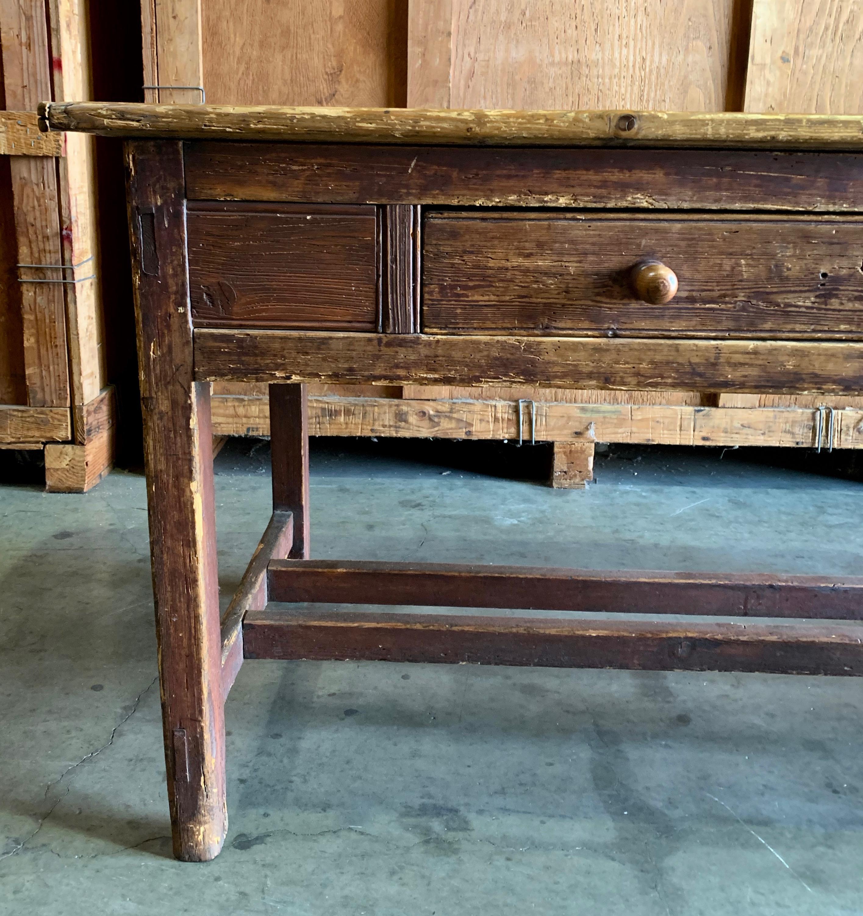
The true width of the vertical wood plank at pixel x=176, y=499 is 0.06 meters.
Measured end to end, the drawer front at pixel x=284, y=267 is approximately 0.18 meters.
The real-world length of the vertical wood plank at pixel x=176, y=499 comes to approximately 0.71 meters.
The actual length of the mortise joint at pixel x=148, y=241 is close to 0.07 meters.
